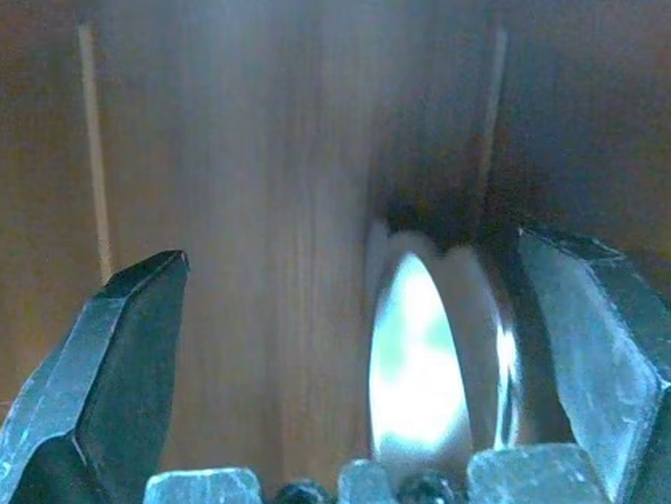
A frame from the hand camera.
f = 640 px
depth check: the spot at pixel x=569, y=371 vs the spot at pixel x=580, y=459, which is farther
Answer:
the spot at pixel x=569, y=371
Tell me which of the spot at pixel x=13, y=485 and the spot at pixel x=634, y=288 sits nearer to the lens.
Answer:
the spot at pixel x=13, y=485
depth of the spot at pixel x=588, y=310
Answer:
approx. 9.2 centimetres
How far is the spot at pixel x=630, y=389 from me, looking through this camera?
Answer:
approx. 8.1 centimetres
